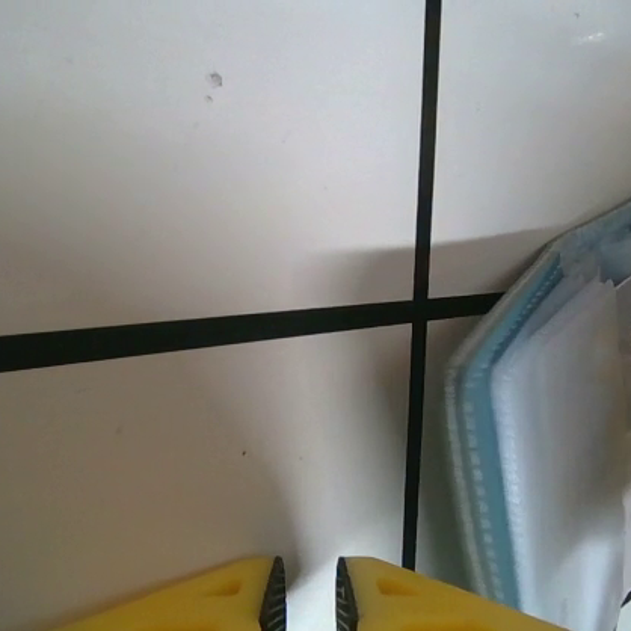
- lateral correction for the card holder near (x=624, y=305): Right.
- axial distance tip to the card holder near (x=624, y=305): 0.054 m.
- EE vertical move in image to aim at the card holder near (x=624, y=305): Up.
